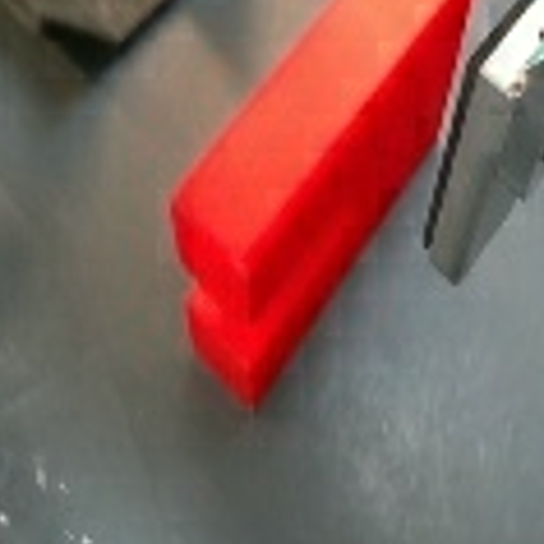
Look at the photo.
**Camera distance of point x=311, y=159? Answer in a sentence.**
The depth of point x=311, y=159 is 6.7 inches.

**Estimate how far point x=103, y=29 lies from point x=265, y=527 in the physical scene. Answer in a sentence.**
A straight line from point x=265, y=527 to point x=103, y=29 would be 5.7 inches long.

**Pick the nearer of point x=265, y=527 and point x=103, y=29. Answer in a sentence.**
Between point x=265, y=527 and point x=103, y=29, the one more in the foreground is point x=265, y=527.

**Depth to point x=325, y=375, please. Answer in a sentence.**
The depth of point x=325, y=375 is 8.6 inches.

